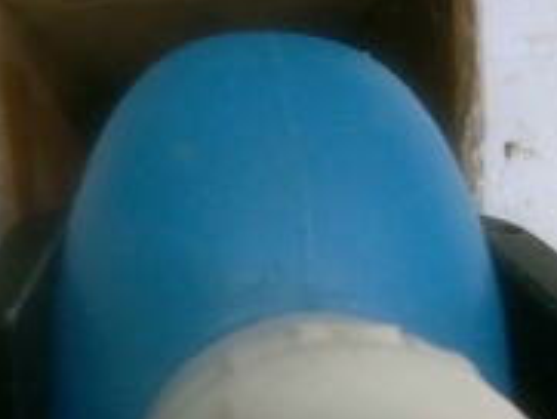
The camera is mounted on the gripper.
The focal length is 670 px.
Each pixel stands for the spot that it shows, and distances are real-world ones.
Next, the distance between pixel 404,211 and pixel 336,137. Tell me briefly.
Just about 1.2 cm.
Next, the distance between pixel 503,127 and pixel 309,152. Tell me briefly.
Just about 24.8 cm.
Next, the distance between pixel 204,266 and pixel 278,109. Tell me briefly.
Just about 2.4 cm.
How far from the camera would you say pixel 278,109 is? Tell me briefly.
The camera is 8.6 cm from pixel 278,109.
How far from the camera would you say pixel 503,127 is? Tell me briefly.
It's about 31.0 cm away.
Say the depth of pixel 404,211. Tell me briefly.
That's 8.2 cm.
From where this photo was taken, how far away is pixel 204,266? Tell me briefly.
Roughly 7.3 cm.
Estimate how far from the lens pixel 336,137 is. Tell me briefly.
I'd say 8.5 cm.
